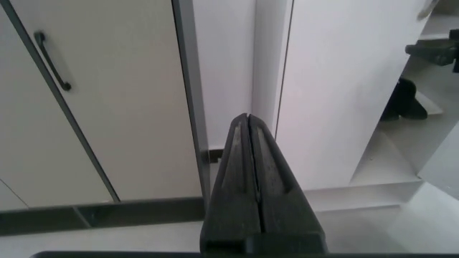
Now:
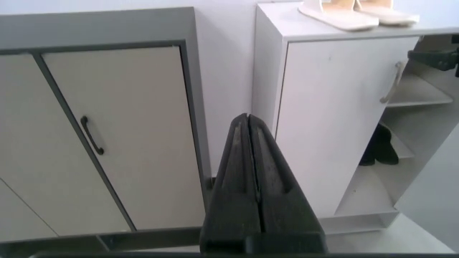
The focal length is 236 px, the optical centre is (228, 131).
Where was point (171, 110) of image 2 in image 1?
[151, 22]
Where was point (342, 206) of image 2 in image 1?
[357, 176]
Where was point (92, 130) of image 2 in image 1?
[53, 55]
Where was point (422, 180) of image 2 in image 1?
[457, 129]
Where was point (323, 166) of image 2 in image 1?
[339, 112]
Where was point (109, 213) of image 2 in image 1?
[85, 177]
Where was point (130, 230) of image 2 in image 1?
[112, 200]
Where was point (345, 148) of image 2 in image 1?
[365, 86]
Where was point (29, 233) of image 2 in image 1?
out of view
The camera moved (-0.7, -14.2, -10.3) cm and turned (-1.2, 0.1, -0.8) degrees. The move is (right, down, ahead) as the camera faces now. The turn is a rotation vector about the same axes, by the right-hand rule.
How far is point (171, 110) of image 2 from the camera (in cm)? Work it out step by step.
Same point in image 1: (151, 22)
Lens distortion: small
With the camera's turn undone = (151, 22) rotated by (1.2, -0.1, 0.8) degrees = (151, 15)
Parallax in y = 15 - 110 = -95 px
Pixels from centre = 15 - 131 = -116 px
Depth = (focal length · move down - pixels from centre · move ahead) / parallax = (236 · (-14.2) - (-116) · (-10.3)) / (-95) = (-3351.2 - 1194.8) / (-95) = -4546 / (-95) = 47.9 cm
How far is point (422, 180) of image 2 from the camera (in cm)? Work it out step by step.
Same point in image 1: (457, 129)
Lens distortion: small
With the camera's turn undone = (457, 129) rotated by (1.2, -0.1, 0.8) degrees = (456, 127)
Parallax in y = 127 - 180 = -53 px
Pixels from centre = 127 - 131 = -4 px
Depth = (focal length · move down - pixels from centre · move ahead) / parallax = (236 · (-14.2) - (-4) · (-10.3)) / (-53) = (-3351.2 - 41.2) / (-53) = -3392.4 / (-53) = 64.0 cm
